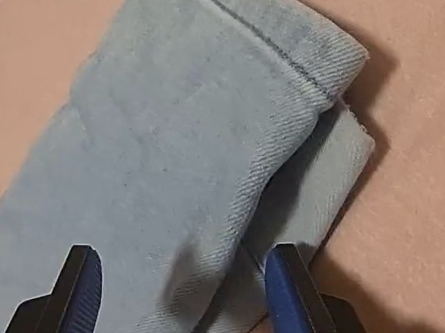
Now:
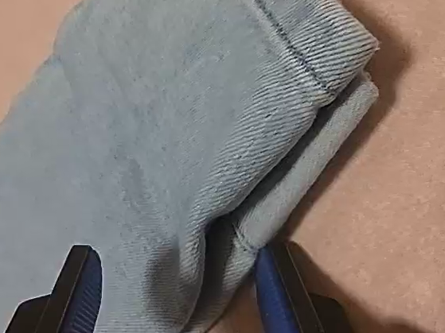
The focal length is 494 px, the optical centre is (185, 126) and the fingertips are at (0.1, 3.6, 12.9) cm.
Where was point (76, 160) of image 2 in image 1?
[91, 193]
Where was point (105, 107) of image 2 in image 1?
[115, 141]
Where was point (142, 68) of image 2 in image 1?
[147, 100]
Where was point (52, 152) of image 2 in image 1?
[68, 189]
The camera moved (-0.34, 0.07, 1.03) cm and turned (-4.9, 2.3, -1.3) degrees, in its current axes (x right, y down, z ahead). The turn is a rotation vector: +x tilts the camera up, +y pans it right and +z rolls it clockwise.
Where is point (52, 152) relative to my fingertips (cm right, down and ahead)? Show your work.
Same point in image 1: (68, 189)
Lens distortion: small
Without the rotation = (68, 189) rotated by (4.9, -2.3, 1.3) degrees = (47, 144)
Shift in y = 144 - 152 = -8 px, too small to triangulate
Depth: about 21.1 cm
Right of the camera: about -5.9 cm
Down from the camera: about 1.1 cm
From the fingertips = (right, down, depth) - fingertips = (-5.9, 1.1, 21.1) - (0.1, 3.6, 12.9) = (-6.0, -2.5, 8.2) cm
Is that point where the fingertips would close? no
